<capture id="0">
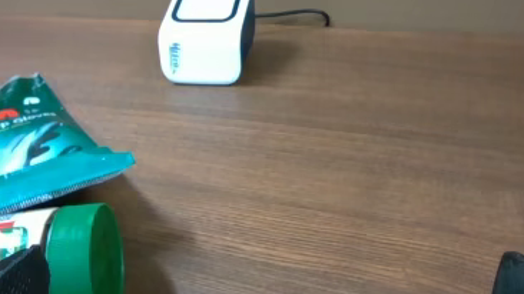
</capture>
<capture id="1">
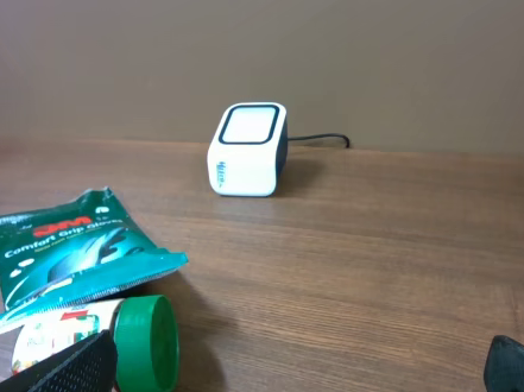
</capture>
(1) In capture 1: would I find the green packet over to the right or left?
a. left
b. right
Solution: a
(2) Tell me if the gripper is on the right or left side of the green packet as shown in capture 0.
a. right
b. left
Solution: a
